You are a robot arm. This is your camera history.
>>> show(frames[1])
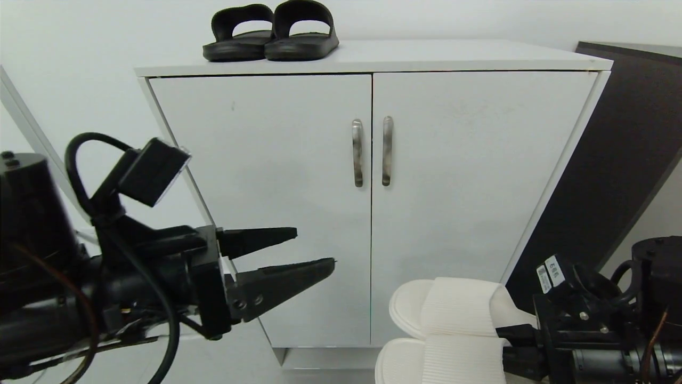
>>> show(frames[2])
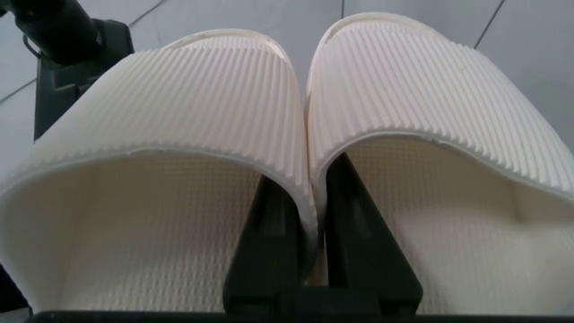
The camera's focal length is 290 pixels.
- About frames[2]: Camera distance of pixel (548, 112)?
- ~309 mm
